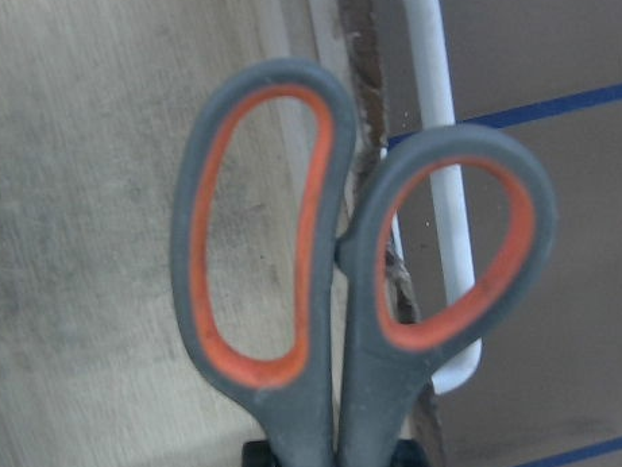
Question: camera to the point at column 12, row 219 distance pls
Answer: The camera depth at the point at column 12, row 219 is 23 centimeters.

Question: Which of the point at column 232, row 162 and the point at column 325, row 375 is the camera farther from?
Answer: Between the point at column 232, row 162 and the point at column 325, row 375, the more distant from the lens is the point at column 232, row 162.

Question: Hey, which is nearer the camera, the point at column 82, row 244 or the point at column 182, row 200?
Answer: Looking at the point at column 82, row 244 and the point at column 182, row 200, what sits nearer the lens is the point at column 182, row 200.

